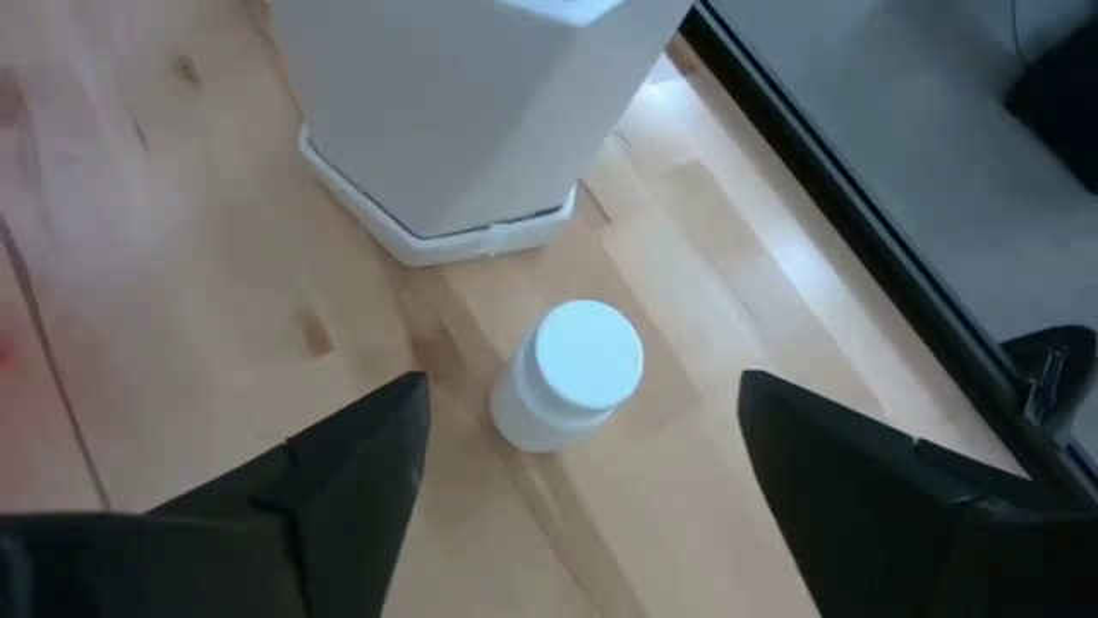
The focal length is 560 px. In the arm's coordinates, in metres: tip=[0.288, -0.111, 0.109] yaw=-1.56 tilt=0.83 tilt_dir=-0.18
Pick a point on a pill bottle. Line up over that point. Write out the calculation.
Pill bottle: at (572, 373)
Spot straight below the gripper: (506, 489)
Gap right in the picture ≈ 0.008 m
Gap up in the picture ≈ 0.025 m
Picture right, in the arm's axes = (cos(yaw), sin(yaw)) = (cos(-1.56), sin(-1.56)) = (0.011, -1.000)
Picture up, in the arm's axes = (-sin(yaw), cos(yaw)) = (1.000, 0.011)
Move = gap right · picture right + gap up · picture up = 0.008 · (0.011, -1.000) + 0.025 · (1.000, 0.011) = (0.025, -0.008) m
Target = tip + move = (0.288, -0.111) + (0.025, -0.008) = (0.313, -0.119) m
Distance to move = √(0.025² + (-0.008)²) = 0.026 m
Lined up to begin with (within 0.02 m)? 0.026 ≥ 0.02, so no
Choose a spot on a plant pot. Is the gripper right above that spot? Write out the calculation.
Plant pot: at (464, 103)
Spot straight below the gripper: (506, 489)
Gap right in the picture ≈ -0.031 m
Gap up in the picture ≈ 0.090 m
Picture right, in the arm's axes = (cos(yaw), sin(yaw)) = (cos(-1.56), sin(-1.56)) = (0.011, -1.000)
Picture up, in the arm's axes = (-sin(yaw), cos(yaw)) = (1.000, 0.011)
Move = gap right · picture right + gap up · picture up = -0.031 · (0.011, -1.000) + 0.090 · (1.000, 0.011) = (0.090, 0.032) m
Target = tip + move = (0.288, -0.111) + (0.090, 0.032) = (0.378, -0.079) m
Distance to move = √(0.090² + 0.032²) = 0.096 m
Lined up (within 0.02 m)? 0.096 ≥ 0.02, so no
